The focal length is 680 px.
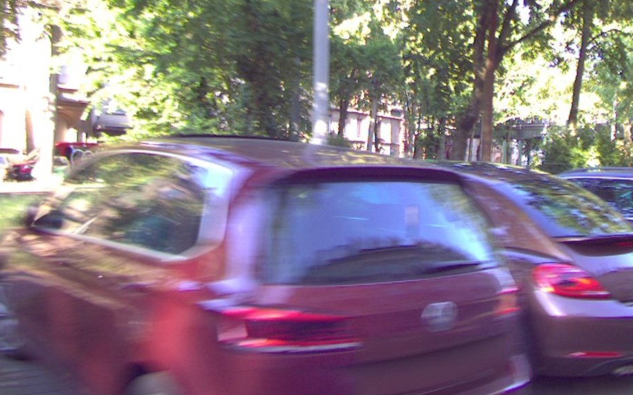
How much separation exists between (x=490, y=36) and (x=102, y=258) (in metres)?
14.8

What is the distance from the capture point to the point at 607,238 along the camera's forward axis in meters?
4.50

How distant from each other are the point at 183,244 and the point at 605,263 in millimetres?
2813

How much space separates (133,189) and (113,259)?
1.12 ft

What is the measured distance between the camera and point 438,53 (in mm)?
21080

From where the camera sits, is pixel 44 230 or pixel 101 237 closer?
pixel 101 237

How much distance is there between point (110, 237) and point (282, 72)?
534 inches

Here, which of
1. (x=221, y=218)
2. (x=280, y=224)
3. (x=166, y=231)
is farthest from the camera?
(x=166, y=231)

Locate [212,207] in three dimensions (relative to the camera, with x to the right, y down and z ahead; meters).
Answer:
(-0.42, 0.04, 2.79)

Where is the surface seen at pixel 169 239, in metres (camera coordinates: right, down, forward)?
(-0.63, 0.17, 2.94)

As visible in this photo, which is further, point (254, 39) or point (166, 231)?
point (254, 39)

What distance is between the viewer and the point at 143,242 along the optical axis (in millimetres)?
3165

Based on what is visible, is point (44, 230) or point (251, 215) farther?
point (44, 230)

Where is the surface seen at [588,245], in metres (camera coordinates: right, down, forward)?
(1.76, 0.30, 4.36)

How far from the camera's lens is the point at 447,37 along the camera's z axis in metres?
17.2

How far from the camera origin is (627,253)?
14.3 feet

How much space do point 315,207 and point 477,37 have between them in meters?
15.2

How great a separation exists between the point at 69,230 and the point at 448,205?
7.24 feet

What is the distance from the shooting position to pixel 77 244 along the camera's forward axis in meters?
3.62

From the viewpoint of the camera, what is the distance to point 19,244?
4.47 metres

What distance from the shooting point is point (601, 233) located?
430 cm

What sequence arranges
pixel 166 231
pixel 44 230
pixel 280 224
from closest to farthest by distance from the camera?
pixel 280 224 < pixel 166 231 < pixel 44 230

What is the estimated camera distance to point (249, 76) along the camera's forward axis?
14682 millimetres
